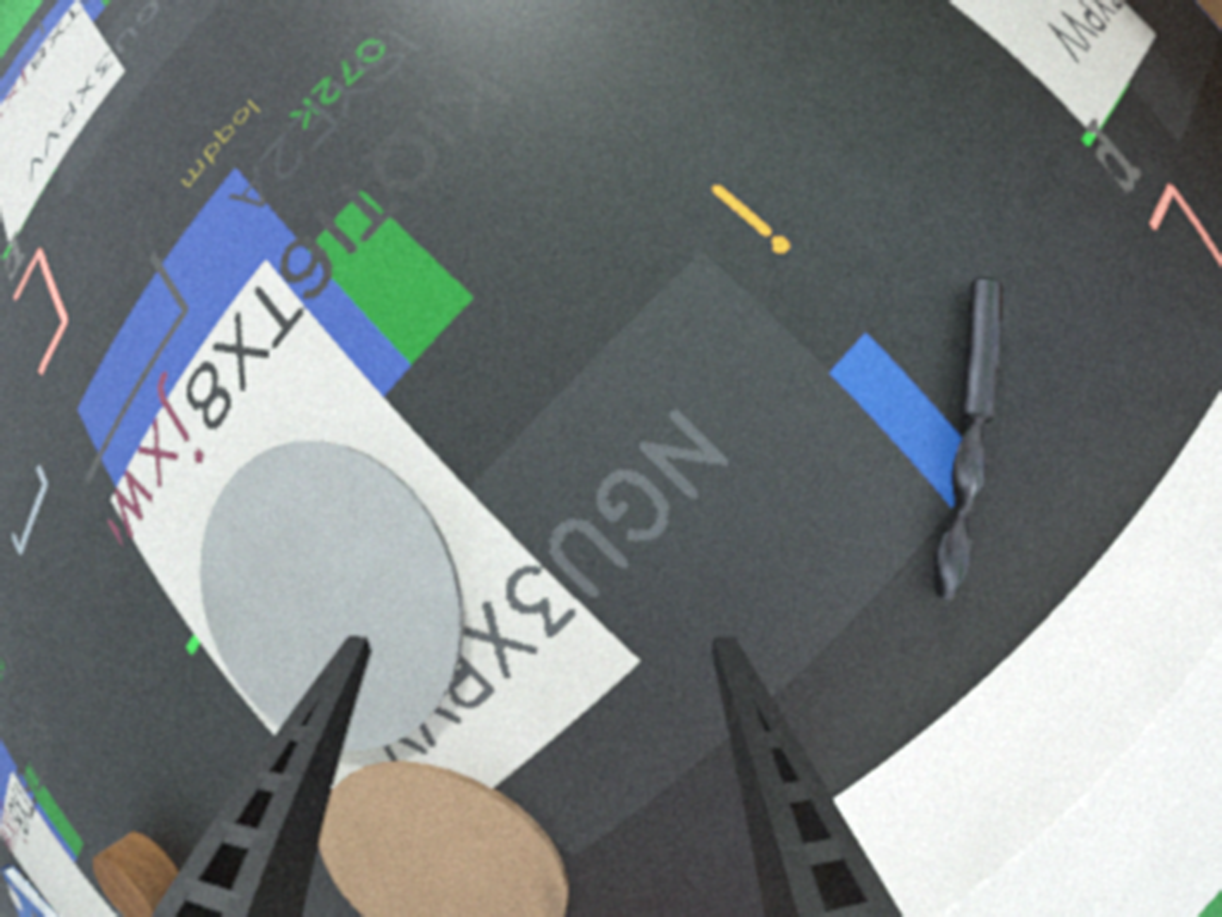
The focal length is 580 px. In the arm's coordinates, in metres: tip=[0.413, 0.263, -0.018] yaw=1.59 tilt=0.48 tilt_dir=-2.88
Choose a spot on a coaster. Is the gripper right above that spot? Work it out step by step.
Coaster: pixel (328, 579)
Where the gripper would land: (572, 595)
Gap right in the image: about -0.076 m
Gap up in the image: about 0.002 m
Image right, in the arm's axes = (cos(yaw), sin(yaw)) = (cos(1.59), sin(1.59)) = (-0.019, 1.000)
Image up, in the arm's axes = (-sin(yaw), cos(yaw)) = (-1.000, -0.019)
Move = gap right * image right + gap up * image up = -0.076 * (-0.019, 1.000) + 0.002 * (-1.000, -0.019) = (-0.001, -0.076) m
New position = tip + move = (0.413, 0.263) + (-0.001, -0.076) = (0.412, 0.187) m
Distance to move = sqrt((-0.001)^2 + (-0.076)^2) = 0.076 m
Lined up (within 0.02 m)? 0.076 >= 0.02, so no
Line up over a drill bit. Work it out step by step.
Drill bit: pixel (970, 447)
Where the gripper would land: (572, 595)
Gap right in the image: about 0.113 m
Gap up in the image: about 0.040 m
Image right, in the arm's axes = (cos(yaw), sin(yaw)) = (cos(1.59), sin(1.59)) = (-0.019, 1.000)
Image up, in the arm's axes = (-sin(yaw), cos(yaw)) = (-1.000, -0.019)
Move = gap right * image right + gap up * image up = 0.113 * (-0.019, 1.000) + 0.040 * (-1.000, -0.019) = (-0.042, 0.112) m
New position = tip + move = (0.413, 0.263) + (-0.042, 0.112) = (0.371, 0.375) m
Distance to move = sqrt((-0.042)^2 + 0.112^2) = 0.120 m
Lined up already (within 0.02 m)? 0.120 >= 0.02, so no
